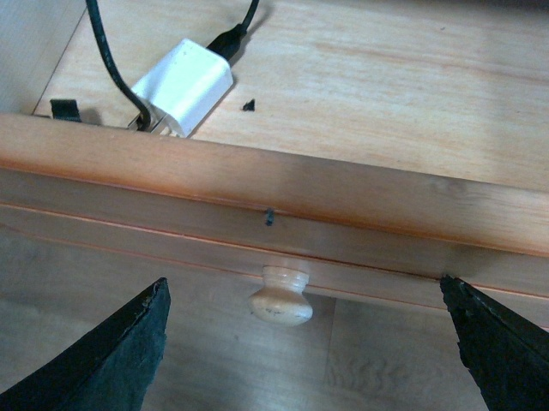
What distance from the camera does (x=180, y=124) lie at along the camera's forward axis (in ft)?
0.589

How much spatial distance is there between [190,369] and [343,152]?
0.363 meters

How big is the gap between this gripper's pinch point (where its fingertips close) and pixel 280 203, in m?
0.035

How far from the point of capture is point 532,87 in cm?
20.1

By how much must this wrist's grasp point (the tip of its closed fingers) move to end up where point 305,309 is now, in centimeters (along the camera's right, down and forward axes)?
(0.3, 1.3, 2.0)

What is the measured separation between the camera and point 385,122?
19.5 cm

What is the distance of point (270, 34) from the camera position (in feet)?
0.724

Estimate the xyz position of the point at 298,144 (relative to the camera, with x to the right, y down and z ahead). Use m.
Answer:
(0.013, -0.037, 0.191)

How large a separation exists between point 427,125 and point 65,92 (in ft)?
0.716

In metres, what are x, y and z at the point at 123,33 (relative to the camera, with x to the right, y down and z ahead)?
(-0.101, -0.118, 0.226)

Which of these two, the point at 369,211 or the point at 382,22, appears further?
the point at 382,22

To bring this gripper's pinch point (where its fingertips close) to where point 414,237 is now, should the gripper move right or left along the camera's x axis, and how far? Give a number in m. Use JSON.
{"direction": "right", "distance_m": 0.024}

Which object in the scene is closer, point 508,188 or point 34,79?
point 508,188

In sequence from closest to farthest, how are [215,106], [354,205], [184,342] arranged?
1. [354,205]
2. [215,106]
3. [184,342]

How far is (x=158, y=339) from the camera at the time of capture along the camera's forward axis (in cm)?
9.2

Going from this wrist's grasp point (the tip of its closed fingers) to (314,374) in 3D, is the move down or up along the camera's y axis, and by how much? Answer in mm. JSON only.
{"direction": "down", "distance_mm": 181}

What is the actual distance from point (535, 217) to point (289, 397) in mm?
404

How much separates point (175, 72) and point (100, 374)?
0.160 meters

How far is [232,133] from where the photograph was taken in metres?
0.194

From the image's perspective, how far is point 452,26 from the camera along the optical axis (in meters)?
0.218

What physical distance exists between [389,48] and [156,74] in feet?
0.469

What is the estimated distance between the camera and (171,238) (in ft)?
0.377

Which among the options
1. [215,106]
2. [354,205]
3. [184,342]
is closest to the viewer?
[354,205]

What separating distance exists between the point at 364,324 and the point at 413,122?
0.312m

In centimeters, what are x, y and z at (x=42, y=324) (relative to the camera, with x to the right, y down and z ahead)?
(-31.3, 15.4, 45.4)

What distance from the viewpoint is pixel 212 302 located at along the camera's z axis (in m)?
0.453
